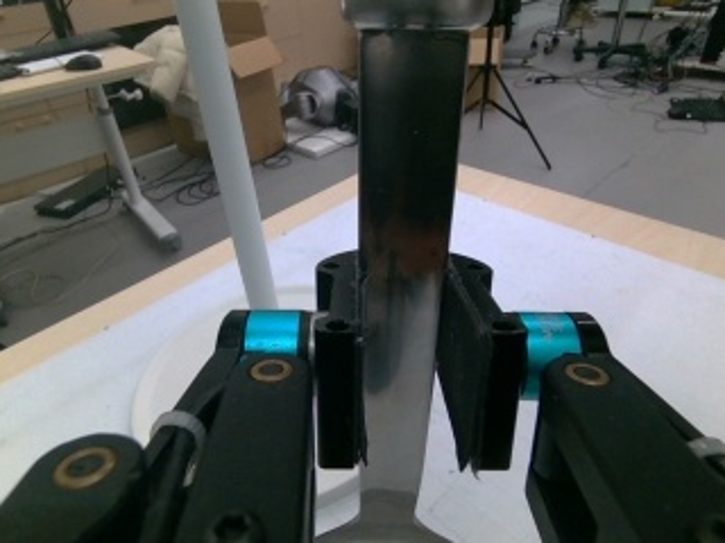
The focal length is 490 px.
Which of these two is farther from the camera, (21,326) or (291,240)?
(21,326)

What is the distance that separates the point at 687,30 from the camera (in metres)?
3.064

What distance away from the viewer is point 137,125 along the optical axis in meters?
2.431

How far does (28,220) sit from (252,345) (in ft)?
7.926

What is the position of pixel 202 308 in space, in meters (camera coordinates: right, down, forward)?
(-0.146, 0.034, 0.447)

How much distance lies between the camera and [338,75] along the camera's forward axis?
2.551 meters

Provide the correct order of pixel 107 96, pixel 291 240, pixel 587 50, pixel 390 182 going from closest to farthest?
pixel 390 182, pixel 291 240, pixel 107 96, pixel 587 50

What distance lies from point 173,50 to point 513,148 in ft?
4.965

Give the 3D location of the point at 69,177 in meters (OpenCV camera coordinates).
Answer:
(-1.391, -0.445, 2.286)

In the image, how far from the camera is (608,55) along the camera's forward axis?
10.649 feet

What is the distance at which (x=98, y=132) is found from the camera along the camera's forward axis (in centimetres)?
179.3

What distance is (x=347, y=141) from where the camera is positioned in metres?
2.403

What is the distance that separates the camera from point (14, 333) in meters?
1.452

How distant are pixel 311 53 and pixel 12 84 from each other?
6.530 feet

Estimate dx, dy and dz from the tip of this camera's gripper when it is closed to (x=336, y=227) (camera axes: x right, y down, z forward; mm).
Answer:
(-36, -56, 433)

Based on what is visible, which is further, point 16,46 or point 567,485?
point 16,46

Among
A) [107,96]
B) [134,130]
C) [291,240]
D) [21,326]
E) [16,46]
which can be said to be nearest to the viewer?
[291,240]

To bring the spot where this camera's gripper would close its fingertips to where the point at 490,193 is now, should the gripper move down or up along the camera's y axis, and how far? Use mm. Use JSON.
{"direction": "up", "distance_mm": 104}

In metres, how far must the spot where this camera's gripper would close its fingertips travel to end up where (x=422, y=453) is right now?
0.035

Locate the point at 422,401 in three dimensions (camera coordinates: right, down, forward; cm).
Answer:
(1.2, 2.6, 9.9)

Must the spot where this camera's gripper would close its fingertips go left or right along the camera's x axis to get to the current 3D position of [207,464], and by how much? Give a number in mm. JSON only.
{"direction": "left", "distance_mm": 24}

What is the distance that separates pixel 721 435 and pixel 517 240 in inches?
9.60

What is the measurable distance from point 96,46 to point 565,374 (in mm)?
1913

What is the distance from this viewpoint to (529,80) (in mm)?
3115

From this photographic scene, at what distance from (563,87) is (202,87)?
3175mm

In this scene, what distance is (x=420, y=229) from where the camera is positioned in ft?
0.269

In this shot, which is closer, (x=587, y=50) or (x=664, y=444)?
(x=664, y=444)
